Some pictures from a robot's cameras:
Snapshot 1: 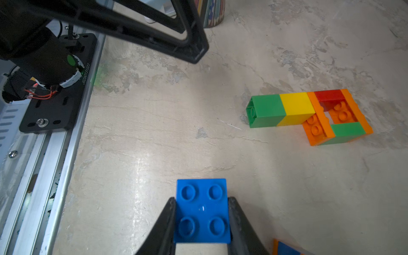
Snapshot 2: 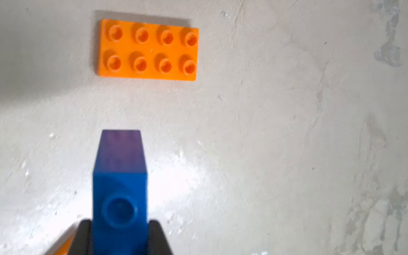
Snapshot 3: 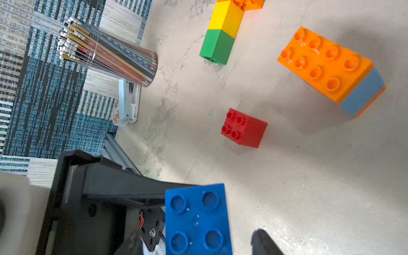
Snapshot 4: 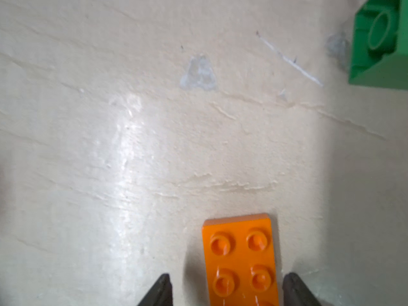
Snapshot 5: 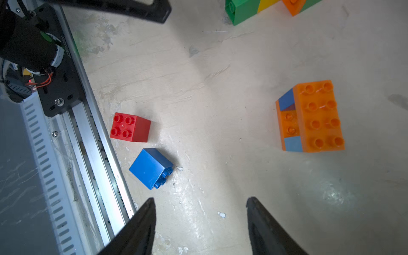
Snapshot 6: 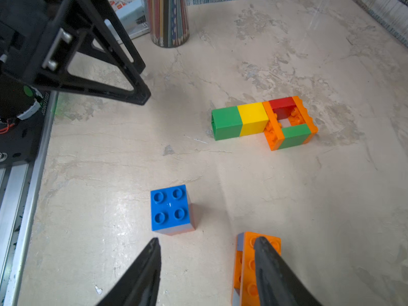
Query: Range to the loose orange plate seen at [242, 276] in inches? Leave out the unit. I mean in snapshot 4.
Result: 3.7
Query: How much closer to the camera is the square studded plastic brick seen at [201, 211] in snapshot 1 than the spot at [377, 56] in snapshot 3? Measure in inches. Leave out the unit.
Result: 3.8
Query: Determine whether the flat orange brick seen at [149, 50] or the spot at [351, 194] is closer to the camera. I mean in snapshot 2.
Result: flat orange brick seen at [149, 50]
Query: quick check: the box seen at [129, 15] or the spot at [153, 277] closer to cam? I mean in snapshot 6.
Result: spot at [153, 277]
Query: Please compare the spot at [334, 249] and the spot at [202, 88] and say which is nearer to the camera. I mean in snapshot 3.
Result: spot at [334, 249]
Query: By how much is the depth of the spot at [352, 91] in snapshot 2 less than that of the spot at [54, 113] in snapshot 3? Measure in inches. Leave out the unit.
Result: 11.7
